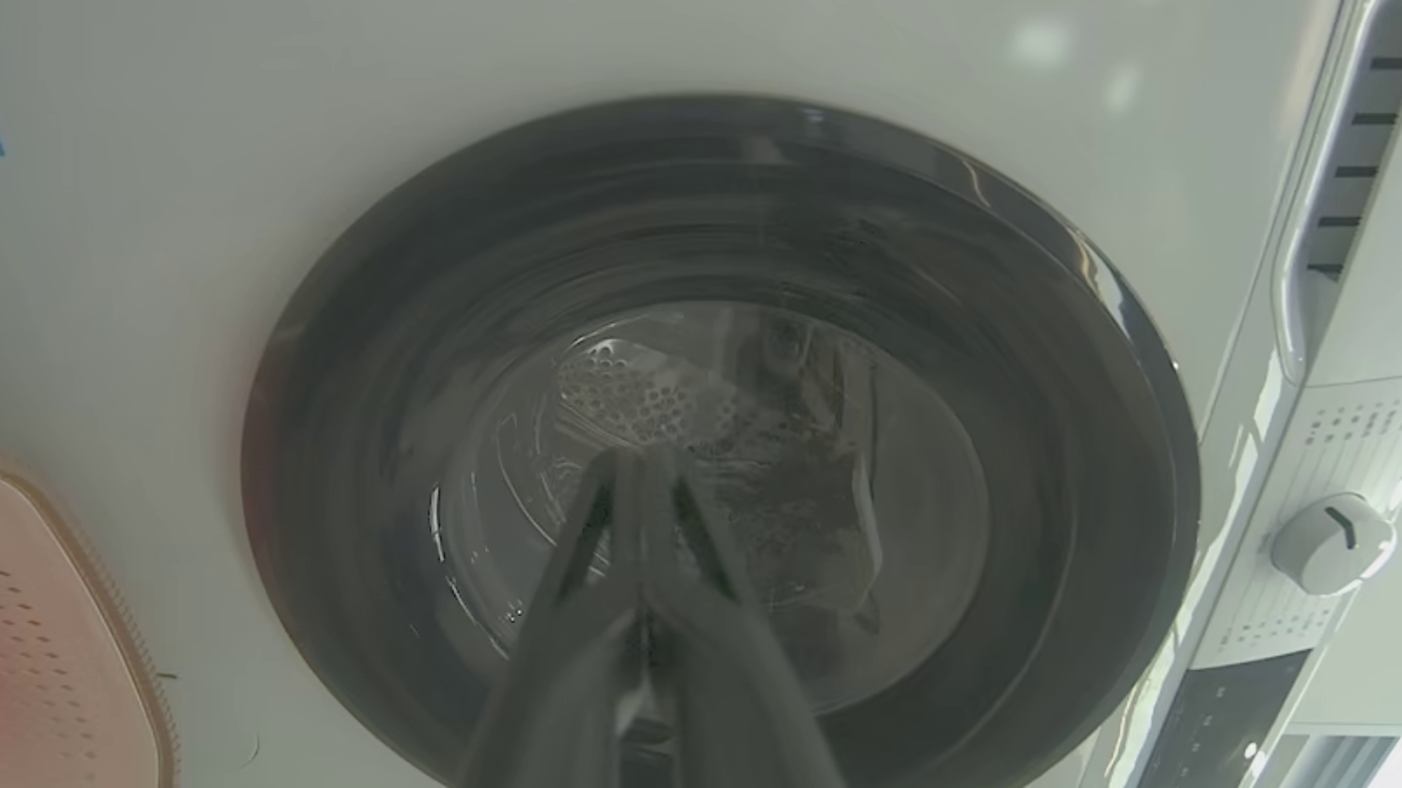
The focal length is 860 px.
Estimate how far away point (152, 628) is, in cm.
57.8
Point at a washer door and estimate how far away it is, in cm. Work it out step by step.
Position in the image: (414, 301)
Edge pixels: (252, 391), (1190, 520)
Apparent size = √((1190 - 252)² + (520 - 391)²) = 947 px
Real size ≈ 44.8 cm
Depth = focal length · real size / apparent size = 860 · 44.8 / 947 = 40.7 cm
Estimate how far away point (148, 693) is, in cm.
50.6
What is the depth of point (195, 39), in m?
0.370
